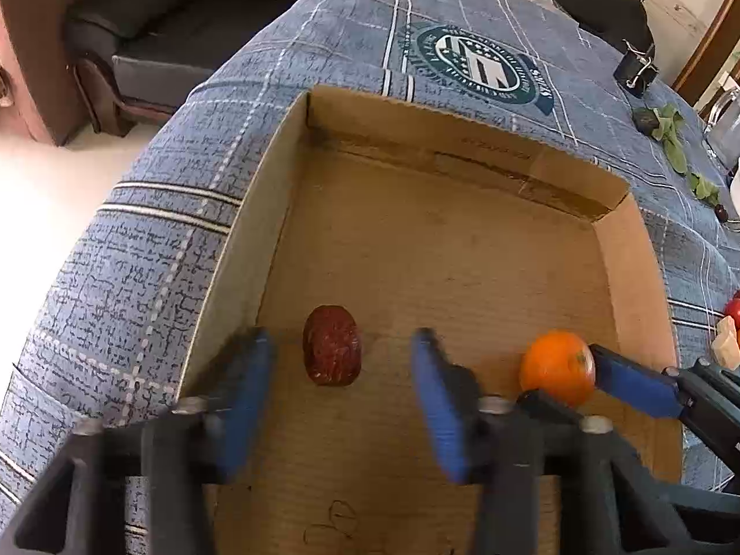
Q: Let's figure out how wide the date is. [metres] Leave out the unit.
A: 0.020
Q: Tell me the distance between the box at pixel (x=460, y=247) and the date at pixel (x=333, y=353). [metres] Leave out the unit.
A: 0.085
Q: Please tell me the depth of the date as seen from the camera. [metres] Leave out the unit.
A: 0.117
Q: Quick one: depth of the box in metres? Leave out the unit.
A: 0.165
